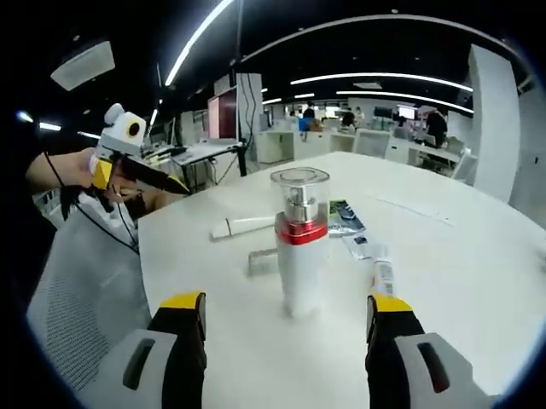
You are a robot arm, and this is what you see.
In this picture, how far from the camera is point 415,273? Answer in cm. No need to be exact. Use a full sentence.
In camera coordinates, point 415,273 has a depth of 22 centimeters.

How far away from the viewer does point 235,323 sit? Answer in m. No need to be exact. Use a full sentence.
Along the camera's viewing axis, point 235,323 is 0.19 meters out.

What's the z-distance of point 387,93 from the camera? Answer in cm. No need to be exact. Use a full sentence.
The camera is separated from point 387,93 by 379 centimeters.

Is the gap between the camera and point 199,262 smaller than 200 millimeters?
no

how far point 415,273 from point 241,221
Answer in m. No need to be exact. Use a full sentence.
As the crow flies, point 415,273 to point 241,221 is 0.33 meters.

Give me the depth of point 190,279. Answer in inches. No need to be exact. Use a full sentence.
The z-distance from the camera to point 190,279 is 10 inches.

